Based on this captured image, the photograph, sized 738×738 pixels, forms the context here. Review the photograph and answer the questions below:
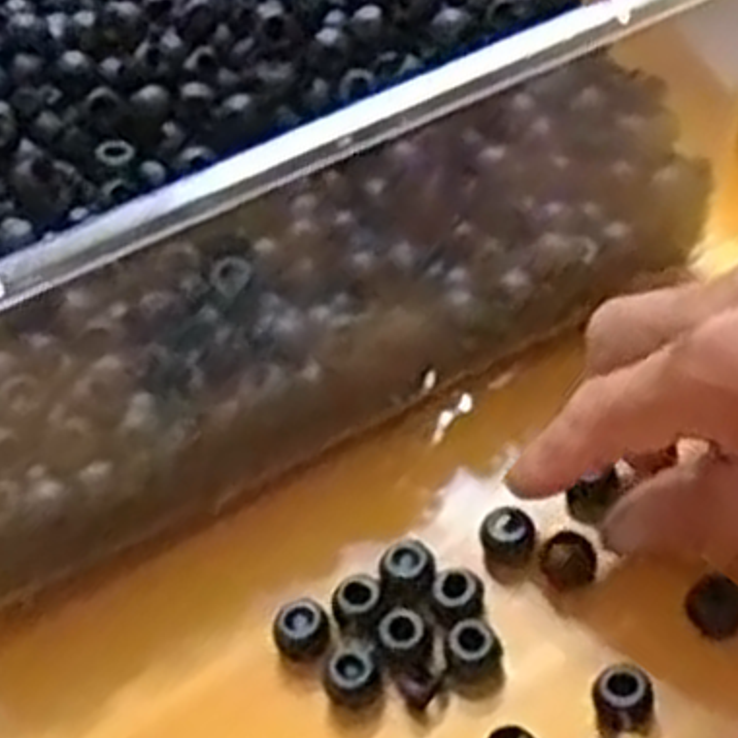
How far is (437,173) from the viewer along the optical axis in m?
0.47

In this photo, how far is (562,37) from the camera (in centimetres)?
35.1

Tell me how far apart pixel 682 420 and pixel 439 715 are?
104mm

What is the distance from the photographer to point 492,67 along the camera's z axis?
1.147 feet

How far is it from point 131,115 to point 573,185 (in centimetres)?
14.9

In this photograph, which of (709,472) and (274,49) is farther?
(274,49)

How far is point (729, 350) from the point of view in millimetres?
363

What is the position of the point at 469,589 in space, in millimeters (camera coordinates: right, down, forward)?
(27, 59, 415)

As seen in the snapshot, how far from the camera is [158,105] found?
50.3cm

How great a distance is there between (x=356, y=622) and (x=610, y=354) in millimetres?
99

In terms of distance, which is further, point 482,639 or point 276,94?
point 276,94

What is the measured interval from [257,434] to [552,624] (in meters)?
0.10

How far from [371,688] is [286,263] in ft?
0.44

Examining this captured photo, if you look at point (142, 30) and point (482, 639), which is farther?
point (142, 30)

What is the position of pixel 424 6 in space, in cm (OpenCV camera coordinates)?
(1.8, -11.9, 49.6)

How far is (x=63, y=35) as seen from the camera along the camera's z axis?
0.52 meters

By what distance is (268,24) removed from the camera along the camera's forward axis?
51.2cm

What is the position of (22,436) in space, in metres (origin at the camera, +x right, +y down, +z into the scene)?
(-0.093, 0.018, 0.421)

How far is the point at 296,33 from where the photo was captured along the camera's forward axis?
1.668 ft

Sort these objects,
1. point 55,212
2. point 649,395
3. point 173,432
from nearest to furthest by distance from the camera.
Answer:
point 649,395
point 173,432
point 55,212

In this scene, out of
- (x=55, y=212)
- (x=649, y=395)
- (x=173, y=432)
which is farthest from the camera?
(x=55, y=212)

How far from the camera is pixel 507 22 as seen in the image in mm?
490

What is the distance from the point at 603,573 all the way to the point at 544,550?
1.7cm
